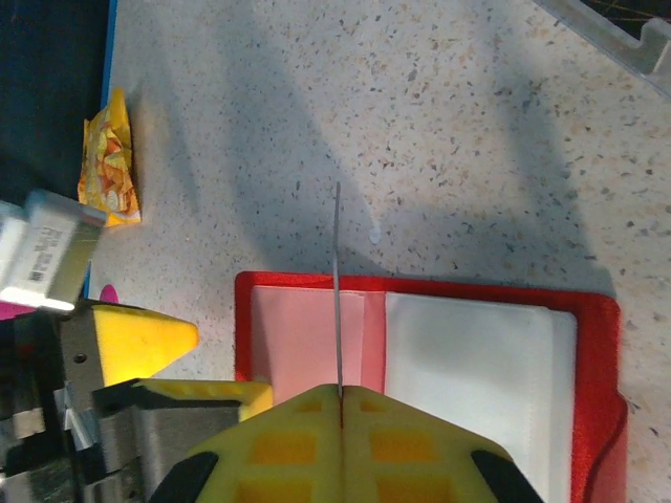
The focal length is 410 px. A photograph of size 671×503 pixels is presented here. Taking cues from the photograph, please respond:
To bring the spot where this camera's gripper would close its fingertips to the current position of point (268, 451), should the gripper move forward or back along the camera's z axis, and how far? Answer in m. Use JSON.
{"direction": "back", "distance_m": 0.022}

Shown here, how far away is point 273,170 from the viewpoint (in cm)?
24.8

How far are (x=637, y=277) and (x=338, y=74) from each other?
0.16m

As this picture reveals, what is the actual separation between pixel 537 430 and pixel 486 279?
0.05m

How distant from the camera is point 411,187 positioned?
17.6 centimetres

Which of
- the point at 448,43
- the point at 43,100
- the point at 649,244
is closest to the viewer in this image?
the point at 649,244

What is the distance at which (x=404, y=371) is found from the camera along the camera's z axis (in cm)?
16.7

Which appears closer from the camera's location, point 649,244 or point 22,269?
point 649,244

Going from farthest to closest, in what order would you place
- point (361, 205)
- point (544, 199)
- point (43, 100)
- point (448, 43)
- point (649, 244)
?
point (43, 100) → point (361, 205) → point (448, 43) → point (544, 199) → point (649, 244)

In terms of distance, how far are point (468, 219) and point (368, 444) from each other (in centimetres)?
11.1

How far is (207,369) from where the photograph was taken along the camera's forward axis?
0.30 metres

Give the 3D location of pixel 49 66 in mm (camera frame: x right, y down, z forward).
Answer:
(-356, -235, 503)

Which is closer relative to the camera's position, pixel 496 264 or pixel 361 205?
pixel 496 264

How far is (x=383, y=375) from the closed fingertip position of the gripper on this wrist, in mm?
85

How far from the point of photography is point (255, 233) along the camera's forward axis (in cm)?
26.1

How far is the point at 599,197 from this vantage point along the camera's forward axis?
12.7 centimetres

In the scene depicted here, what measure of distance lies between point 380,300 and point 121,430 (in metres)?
0.11

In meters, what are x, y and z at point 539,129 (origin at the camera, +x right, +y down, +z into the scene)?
(0.069, -0.043, 0.140)

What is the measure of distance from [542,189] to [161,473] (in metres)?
0.16

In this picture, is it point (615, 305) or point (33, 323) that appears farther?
point (33, 323)

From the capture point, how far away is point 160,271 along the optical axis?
365 millimetres

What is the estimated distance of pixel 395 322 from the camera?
0.17 meters

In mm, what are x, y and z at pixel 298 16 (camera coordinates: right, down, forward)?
(-22, -138, 235)

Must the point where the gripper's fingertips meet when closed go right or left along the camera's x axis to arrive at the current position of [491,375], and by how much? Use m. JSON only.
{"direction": "right", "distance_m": 0.053}

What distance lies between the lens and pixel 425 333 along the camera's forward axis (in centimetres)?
16.0

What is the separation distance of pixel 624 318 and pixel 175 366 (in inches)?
12.53

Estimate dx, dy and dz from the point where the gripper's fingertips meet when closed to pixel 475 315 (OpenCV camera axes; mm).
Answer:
(48, -13, 52)
